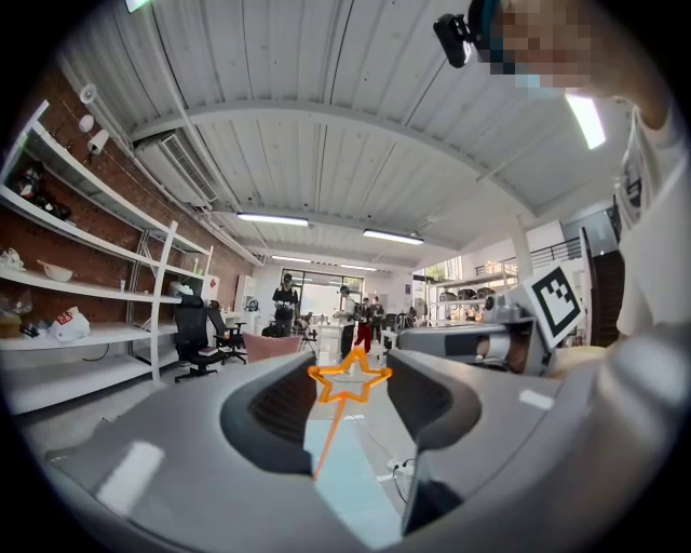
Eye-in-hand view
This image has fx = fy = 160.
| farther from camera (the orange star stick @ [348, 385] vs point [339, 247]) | point [339, 247] |
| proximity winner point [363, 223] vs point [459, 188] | point [459, 188] |
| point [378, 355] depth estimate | 3.87 m |
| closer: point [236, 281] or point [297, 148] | point [297, 148] |
